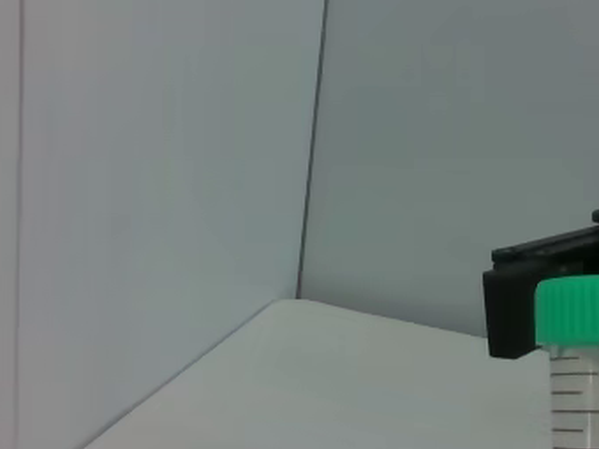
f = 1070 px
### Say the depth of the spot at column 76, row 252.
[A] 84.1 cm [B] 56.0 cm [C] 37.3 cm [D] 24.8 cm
[B] 56.0 cm

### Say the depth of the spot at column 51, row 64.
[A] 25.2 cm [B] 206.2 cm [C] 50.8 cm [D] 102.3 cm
[C] 50.8 cm

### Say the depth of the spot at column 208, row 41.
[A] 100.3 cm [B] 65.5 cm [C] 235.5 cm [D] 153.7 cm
[B] 65.5 cm

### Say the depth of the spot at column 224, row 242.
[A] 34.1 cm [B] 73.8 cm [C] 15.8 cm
[B] 73.8 cm

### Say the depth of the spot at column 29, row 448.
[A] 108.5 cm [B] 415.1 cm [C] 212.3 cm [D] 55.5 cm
[D] 55.5 cm

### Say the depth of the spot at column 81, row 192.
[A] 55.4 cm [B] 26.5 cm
[A] 55.4 cm

